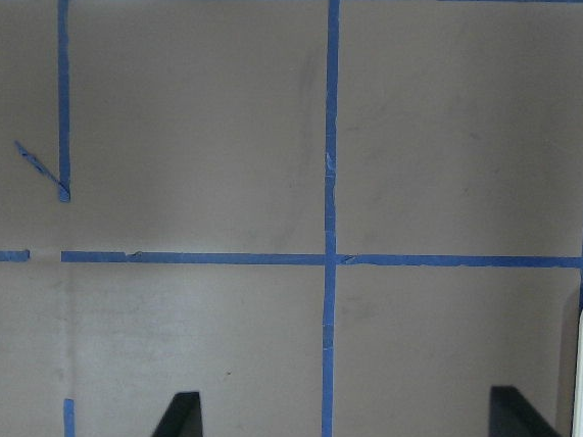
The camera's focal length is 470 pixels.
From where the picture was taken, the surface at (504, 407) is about 13.0 cm away.
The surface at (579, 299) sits 43.2 cm from the camera.
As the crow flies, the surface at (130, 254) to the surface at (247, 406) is 18.1 cm.
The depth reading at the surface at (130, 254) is 44.6 cm.
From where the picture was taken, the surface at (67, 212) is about 44.5 cm away.
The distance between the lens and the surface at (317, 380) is 44.6 cm.
